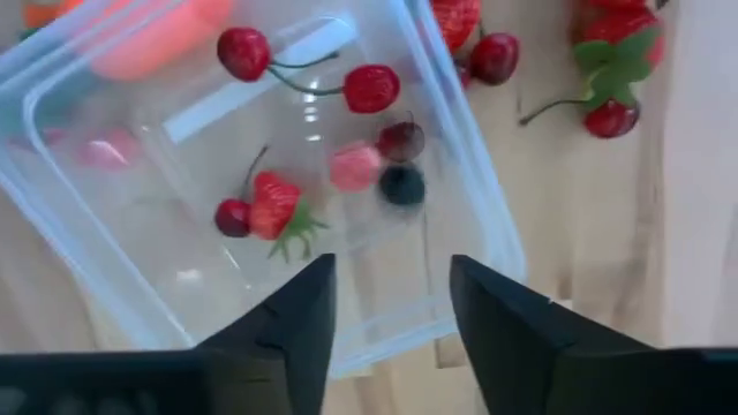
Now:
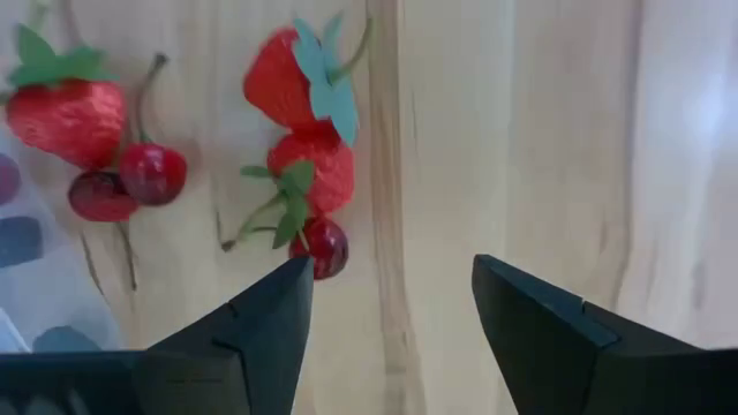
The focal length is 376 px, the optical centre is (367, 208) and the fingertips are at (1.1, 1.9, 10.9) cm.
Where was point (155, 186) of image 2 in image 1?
[502, 67]
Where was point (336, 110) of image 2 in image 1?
out of view
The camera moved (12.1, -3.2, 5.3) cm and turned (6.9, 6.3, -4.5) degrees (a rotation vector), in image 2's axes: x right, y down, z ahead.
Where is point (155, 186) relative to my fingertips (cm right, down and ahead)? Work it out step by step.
In image 1: (502, 67)
Lens distortion: small
With the camera's turn undone = (502, 67) rotated by (-6.9, -6.3, 4.5) degrees = (461, 129)
Parallax in x = 461 - 155 = 306 px
Pixels from centre = 461 - 367 = 94 px
Depth = (focal length · move right - pixels from centre · move ahead) / parallax = (376 · 12.1 - 94 · 5.3) / 306 = (4549.6 - 498.2) / 306 = 4051.4 / 306 = 13.2 cm
Right of the camera = (x - centre x) · depth / focal length = (155 - 367) · 13.2 / 376 = -7.4 cm
Down from the camera = (y - centre y) · depth / focal length = (186 - 208) · 13.2 / 376 = -0.8 cm
From the fingertips = (right, down, depth) - fingertips = (-7.4, -0.8, 13.2) - (1.1, 1.9, 10.9) = (-8.5, -2.7, 2.3) cm
Between the fingers? no
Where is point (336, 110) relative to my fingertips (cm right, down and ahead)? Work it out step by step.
In image 1: out of view, so can't triangulate
Estimated depth ≈ 12.6 cm
Right of the camera = (x - centre x) · depth / focal length = (336 - 367) · 12.6 / 376 = -1.0 cm
Down from the camera = (y - centre y) · depth / focal length = (110 - 208) · 12.6 / 376 = -3.3 cm
From the fingertips = (right, down, depth) - fingertips = (-1.0, -3.3, 12.6) - (1.1, 1.9, 10.9) = (-2.1, -5.2, 1.7) cm
Between the fingers? no
